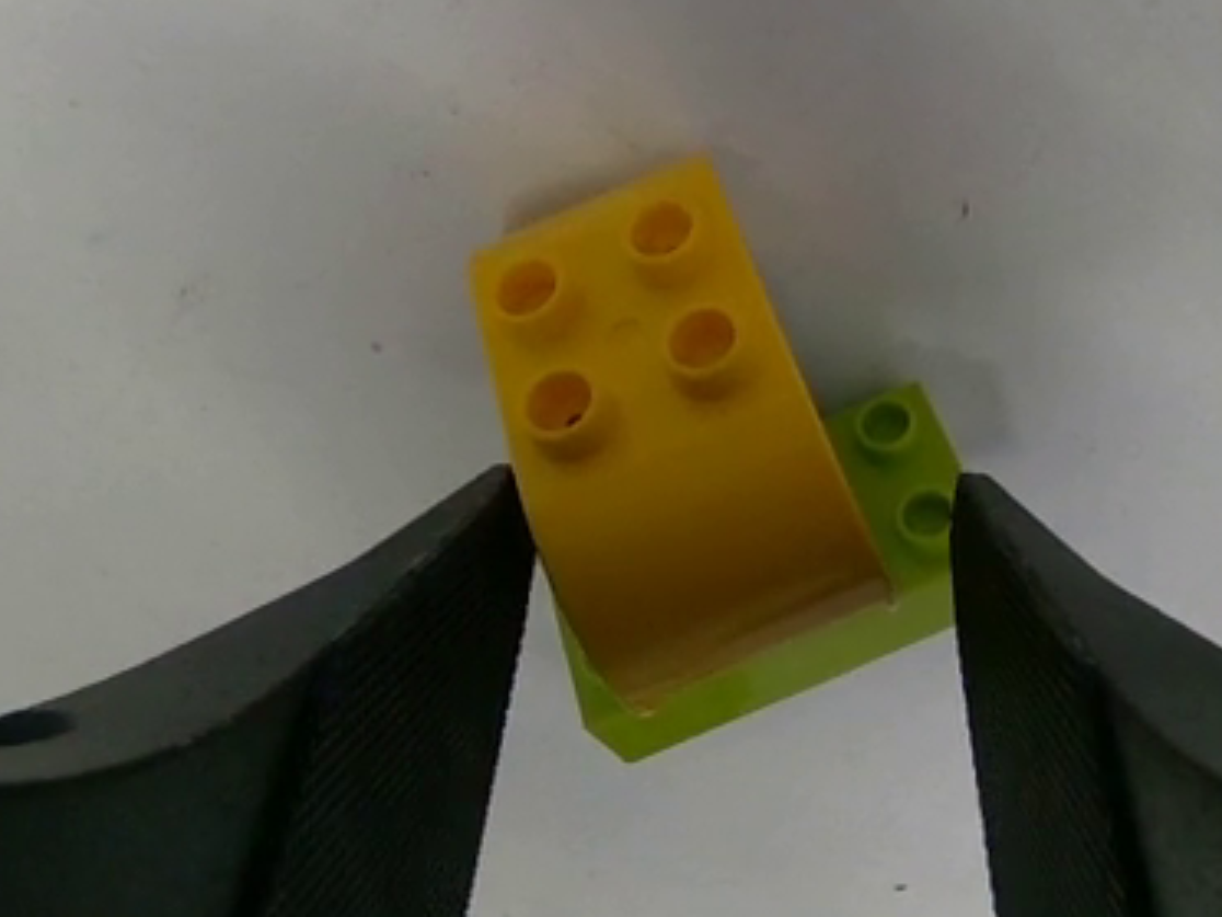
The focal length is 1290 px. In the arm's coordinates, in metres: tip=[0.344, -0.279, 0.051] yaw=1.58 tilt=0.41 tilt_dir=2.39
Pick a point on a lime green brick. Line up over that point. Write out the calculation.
Lime green brick: at (891, 442)
Going straight down, the gripper lands at: (736, 489)
Gap right in the picture: about 0.029 m
Gap up in the picture: about -0.018 m (measured parallel to the ground, though from here the point appears above the landing spot)
Picture right, in the arm's axes = (cos(yaw), sin(yaw)) = (cos(1.58), sin(1.58)) = (-0.009, 1.000)
Picture up, in the arm's axes = (-sin(yaw), cos(yaw)) = (-1.000, -0.009)
Move = gap right * picture right + gap up * picture up = 0.029 * (-0.009, 1.000) + (-0.018) * (-1.000, -0.009) = (0.018, 0.029) m
Target = tip + move = (0.344, -0.279) + (0.018, 0.029) = (0.362, -0.250) m
Distance to move = sqrt(0.018^2 + 0.029^2) = 0.034 m
Lined up to begin with (within 0.02 m)? 0.034 >= 0.02, so no
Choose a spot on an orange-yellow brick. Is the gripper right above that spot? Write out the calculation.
Orange-yellow brick: at (684, 494)
Going straight down, the gripper lands at: (736, 489)
Gap right in the picture: about -0.008 m
Gap up in the picture: about 0.011 m
Picture right, in the arm's axes = (cos(yaw), sin(yaw)) = (cos(1.58), sin(1.58)) = (-0.009, 1.000)
Picture up, in the arm's axes = (-sin(yaw), cos(yaw)) = (-1.000, -0.009)
Move = gap right * picture right + gap up * picture up = -0.008 * (-0.009, 1.000) + 0.011 * (-1.000, -0.009) = (-0.011, -0.008) m
Target = tip + move = (0.344, -0.279) + (-0.011, -0.008) = (0.333, -0.287) m
Distance to move = sqrt((-0.011)^2 + (-0.008)^2) = 0.014 m
Lined up (within 0.02 m)? 0.014 < 0.02, so yes
